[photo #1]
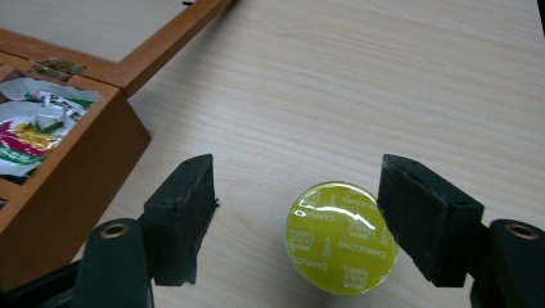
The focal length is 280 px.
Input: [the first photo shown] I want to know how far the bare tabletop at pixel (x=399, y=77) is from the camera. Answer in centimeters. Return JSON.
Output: {"result_cm": 22.9}
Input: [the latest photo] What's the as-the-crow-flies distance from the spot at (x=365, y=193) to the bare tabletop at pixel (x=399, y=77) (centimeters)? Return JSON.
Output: {"result_cm": 13.5}
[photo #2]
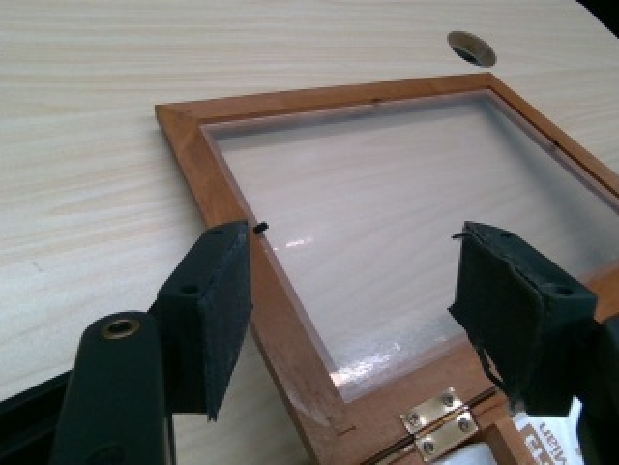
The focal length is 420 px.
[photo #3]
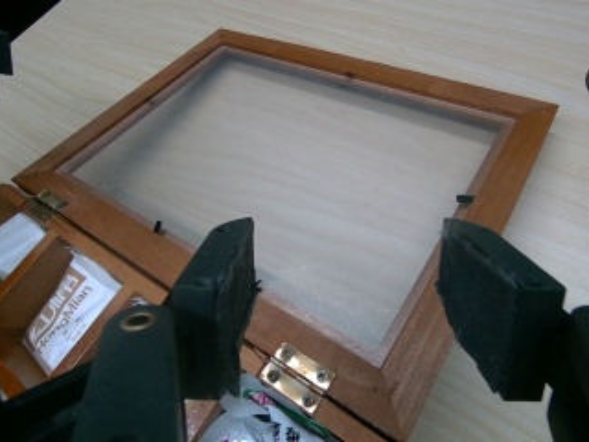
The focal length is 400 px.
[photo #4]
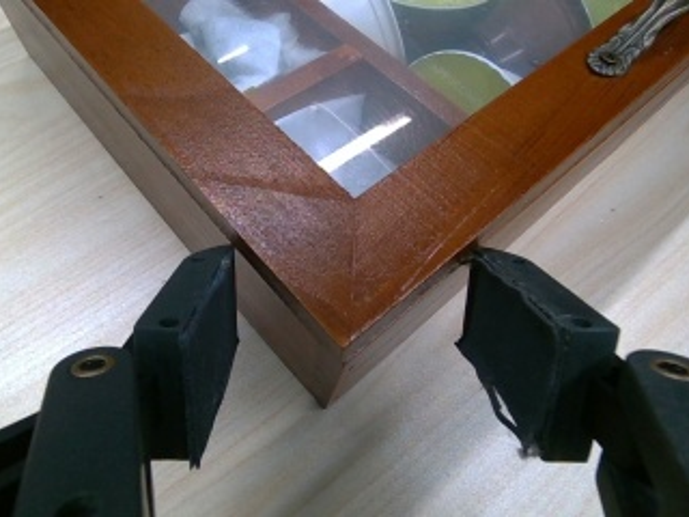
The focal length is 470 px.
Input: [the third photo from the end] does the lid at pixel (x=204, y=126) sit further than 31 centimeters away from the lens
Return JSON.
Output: {"result": false}
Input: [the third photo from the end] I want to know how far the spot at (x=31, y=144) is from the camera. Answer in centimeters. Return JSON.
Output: {"result_cm": 20.8}
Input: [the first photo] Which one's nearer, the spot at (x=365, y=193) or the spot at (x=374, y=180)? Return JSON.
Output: {"result": "spot at (x=365, y=193)"}
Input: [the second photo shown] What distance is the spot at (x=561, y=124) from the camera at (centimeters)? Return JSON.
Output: {"result_cm": 35.0}
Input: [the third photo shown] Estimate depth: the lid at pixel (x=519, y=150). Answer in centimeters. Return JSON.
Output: {"result_cm": 19.6}
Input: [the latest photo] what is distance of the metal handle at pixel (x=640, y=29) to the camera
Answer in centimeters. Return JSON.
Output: {"result_cm": 12.0}
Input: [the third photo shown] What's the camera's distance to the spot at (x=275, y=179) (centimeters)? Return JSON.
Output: {"result_cm": 25.7}
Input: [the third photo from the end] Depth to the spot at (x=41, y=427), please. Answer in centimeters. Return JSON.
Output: {"result_cm": 6.2}
